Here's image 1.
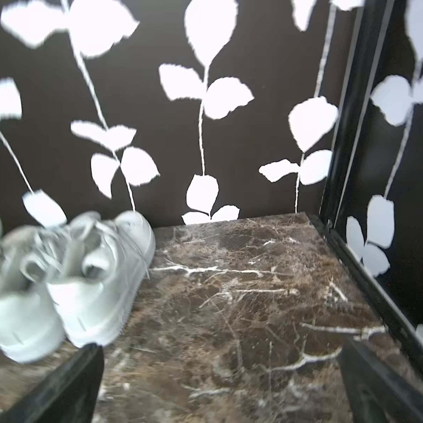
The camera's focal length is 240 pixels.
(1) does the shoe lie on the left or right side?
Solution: Left
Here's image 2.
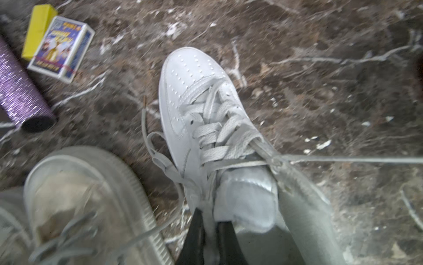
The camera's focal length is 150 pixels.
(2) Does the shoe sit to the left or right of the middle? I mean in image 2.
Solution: Left
